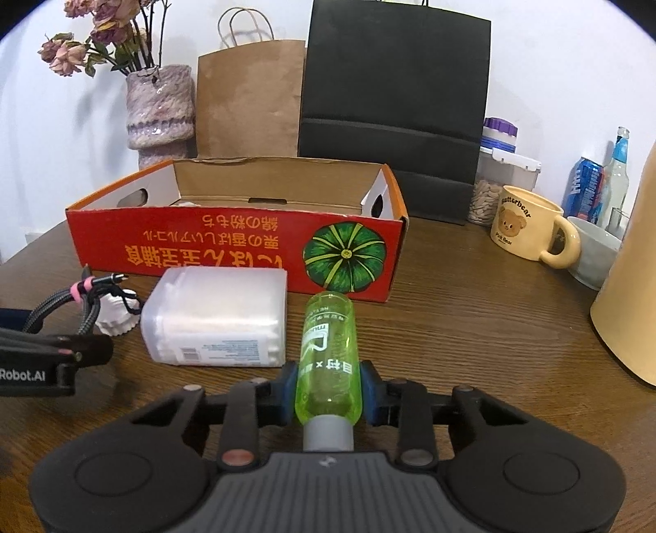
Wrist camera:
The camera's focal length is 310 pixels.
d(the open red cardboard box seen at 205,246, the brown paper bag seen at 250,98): 0.333 metres
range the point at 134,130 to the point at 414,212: 0.494 metres
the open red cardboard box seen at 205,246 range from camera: 0.225 metres
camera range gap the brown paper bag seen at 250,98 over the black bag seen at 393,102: 0.058 metres
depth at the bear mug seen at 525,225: 0.324 metres
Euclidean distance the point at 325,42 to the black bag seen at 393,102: 0.132 metres
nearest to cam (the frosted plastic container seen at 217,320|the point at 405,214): the frosted plastic container seen at 217,320
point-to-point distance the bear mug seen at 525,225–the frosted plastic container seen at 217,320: 0.367 metres
